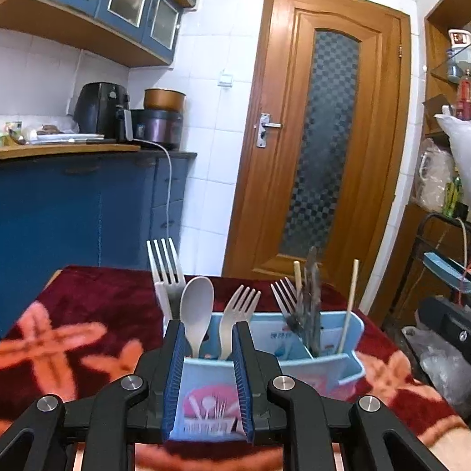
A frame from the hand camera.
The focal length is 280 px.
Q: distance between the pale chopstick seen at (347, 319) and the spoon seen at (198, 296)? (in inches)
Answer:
6.3 in or so.
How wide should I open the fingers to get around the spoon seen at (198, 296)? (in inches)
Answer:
1.0 in
